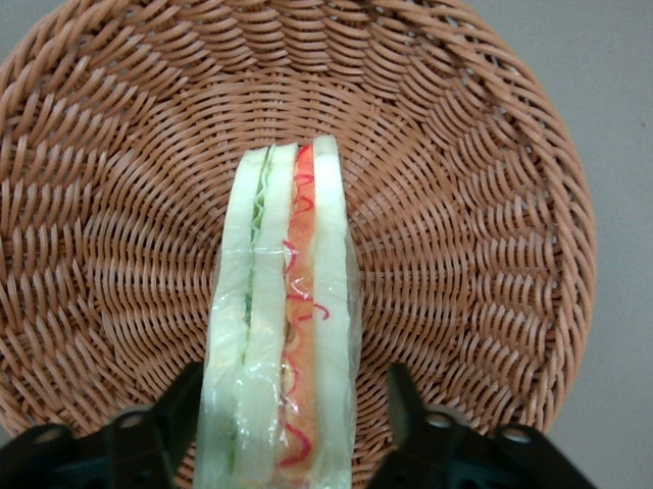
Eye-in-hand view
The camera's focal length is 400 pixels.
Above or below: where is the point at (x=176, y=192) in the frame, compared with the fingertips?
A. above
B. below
A.
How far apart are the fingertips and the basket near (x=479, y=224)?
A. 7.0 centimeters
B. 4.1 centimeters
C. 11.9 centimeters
C.
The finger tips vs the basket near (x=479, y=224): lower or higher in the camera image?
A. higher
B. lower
B.
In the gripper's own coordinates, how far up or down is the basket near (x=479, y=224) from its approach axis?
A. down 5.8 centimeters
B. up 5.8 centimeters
B.
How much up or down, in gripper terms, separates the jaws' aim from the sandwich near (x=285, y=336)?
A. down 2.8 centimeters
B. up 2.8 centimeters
B.
